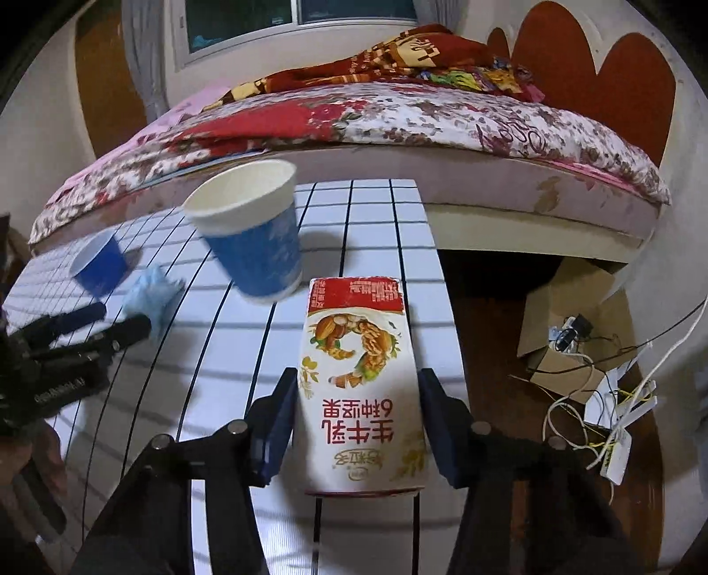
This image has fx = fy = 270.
Given pixel [354, 423] and pixel [233, 208], the farther one from the lens is pixel [233, 208].
Relative to the camera, pixel [356, 527] sits at a depth of 0.094 m.
Looking at pixel [271, 377] and pixel [557, 151], the camera sits closer to pixel [271, 377].
The estimated depth of pixel [458, 206] from the camera is 0.404 m.
The camera depth at pixel [230, 209] is 0.123 m.
distance from pixel [354, 423] to pixel [356, 527] is roughly 0.057 m
